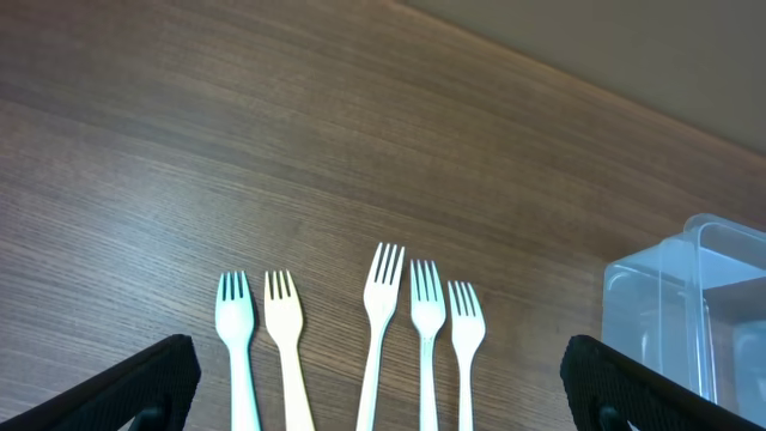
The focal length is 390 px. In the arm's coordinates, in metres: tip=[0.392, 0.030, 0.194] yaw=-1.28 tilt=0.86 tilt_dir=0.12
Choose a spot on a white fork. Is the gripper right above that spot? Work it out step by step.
White fork: pixel (381, 287)
Spot straight below the gripper: (324, 366)
Offset right in the image ≈ 0.041 m
Offset up in the image ≈ 0.059 m
Image right, in the arm's axes = (cos(yaw), sin(yaw)) = (cos(-1.28), sin(-1.28)) = (0.287, -0.958)
Image up, in the arm's axes = (-sin(yaw), cos(yaw)) = (0.958, 0.287)
Move = offset right · image right + offset up · image up = 0.041 · (0.287, -0.958) + 0.059 · (0.958, 0.287) = (0.068, -0.022) m
Goal = tip + move = (0.392, 0.030) + (0.068, -0.022) = (0.460, 0.008) m
Length of the move = √(0.068² + (-0.022)²) = 0.071 m
Lined up (within 0.02 m)? 0.071 ≥ 0.02, so no
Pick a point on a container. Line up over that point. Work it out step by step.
Container: pixel (685, 289)
Spot straight below the gripper: (324, 366)
Offset right in the image ≈ 0.240 m
Offset up in the image ≈ 0.050 m
Image right, in the arm's axes = (cos(yaw), sin(yaw)) = (cos(-1.28), sin(-1.28)) = (0.287, -0.958)
Image up, in the arm's axes = (-sin(yaw), cos(yaw)) = (0.958, 0.287)
Move = offset right · image right + offset up · image up = 0.240 · (0.287, -0.958) + 0.050 · (0.958, 0.287) = (0.117, -0.216) m
Goal = tip + move = (0.392, 0.030) + (0.117, -0.216) = (0.509, -0.186) m
Length of the move = √(0.117² + (-0.216)²) = 0.246 m
Already lined up (within 0.02 m)? 0.246 ≥ 0.02, so no
